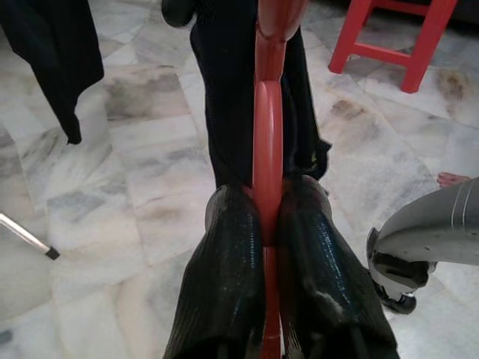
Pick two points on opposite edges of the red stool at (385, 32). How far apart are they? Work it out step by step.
Real size ≈ 29.9 cm
Edges: (346, 19), (434, 49)
Apparent size = √((434 - 346)² + (49 - 19)²) = 93 px
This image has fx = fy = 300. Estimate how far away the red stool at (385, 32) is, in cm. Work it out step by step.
Distance = focal length × real size / apparent size = 300 × 29.9 / 93 = 96.5 cm
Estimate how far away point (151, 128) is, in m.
1.065
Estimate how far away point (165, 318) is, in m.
0.762
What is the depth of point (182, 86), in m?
1.163
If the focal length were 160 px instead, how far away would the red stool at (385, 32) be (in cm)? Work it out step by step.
Distance = focal length × real size / apparent size = 160 × 29.9 / 93 = 51.4 cm
